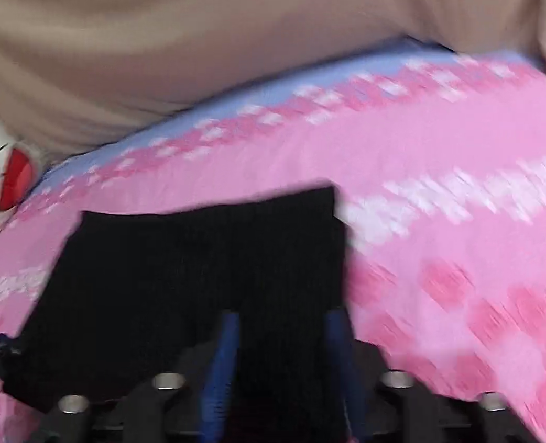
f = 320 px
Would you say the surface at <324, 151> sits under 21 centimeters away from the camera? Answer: nope
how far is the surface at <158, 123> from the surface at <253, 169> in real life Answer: around 41.3 centimeters
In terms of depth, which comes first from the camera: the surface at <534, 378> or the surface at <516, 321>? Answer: the surface at <534, 378>
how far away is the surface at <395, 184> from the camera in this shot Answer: around 28.9 centimeters
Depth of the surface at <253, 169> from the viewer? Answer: around 40.3 centimeters
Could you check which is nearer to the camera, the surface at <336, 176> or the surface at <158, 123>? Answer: the surface at <336, 176>
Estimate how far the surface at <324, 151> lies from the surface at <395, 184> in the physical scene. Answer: around 11.3 centimeters
